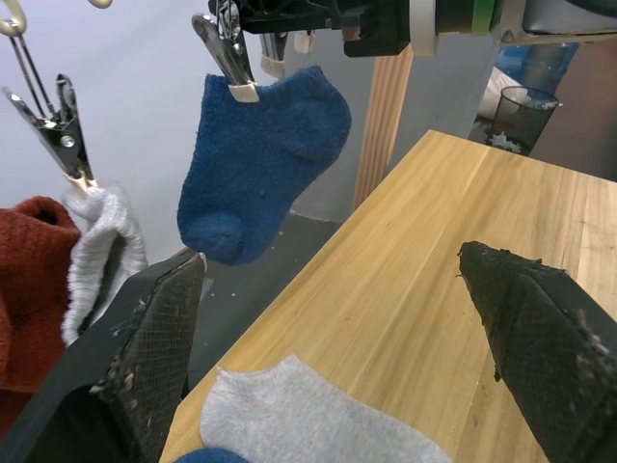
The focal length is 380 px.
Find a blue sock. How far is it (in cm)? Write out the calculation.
Location: (264, 149)
Edge pixels: (196, 149), (318, 175)
Size in the image = √((318 − 196)² + (175 − 149)²) = 125 px
Physical size ≈ 8.5 cm
Depth = focal length × physical size ÷ size in the image = 380 × 8.5 ÷ 125 = 25.8 cm
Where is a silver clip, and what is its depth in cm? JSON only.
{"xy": [226, 45], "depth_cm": 17.7}
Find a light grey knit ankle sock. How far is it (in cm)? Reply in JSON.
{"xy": [281, 414], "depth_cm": 27.6}
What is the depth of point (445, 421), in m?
0.277
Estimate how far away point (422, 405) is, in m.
0.286
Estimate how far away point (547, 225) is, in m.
0.452
